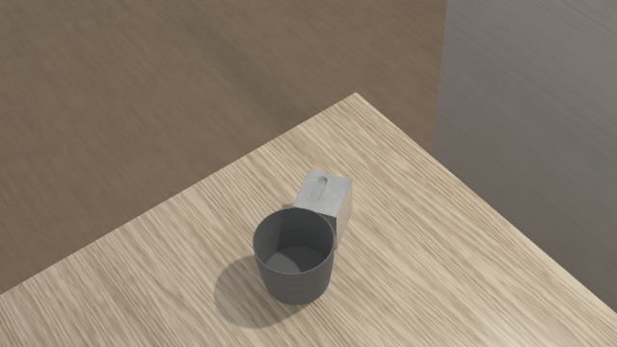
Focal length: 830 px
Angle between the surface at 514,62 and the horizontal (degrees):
90
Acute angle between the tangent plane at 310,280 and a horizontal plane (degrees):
86
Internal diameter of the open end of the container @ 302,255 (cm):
10.6
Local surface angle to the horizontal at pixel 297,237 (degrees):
83
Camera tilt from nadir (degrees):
41
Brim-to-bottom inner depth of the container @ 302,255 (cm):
8.0
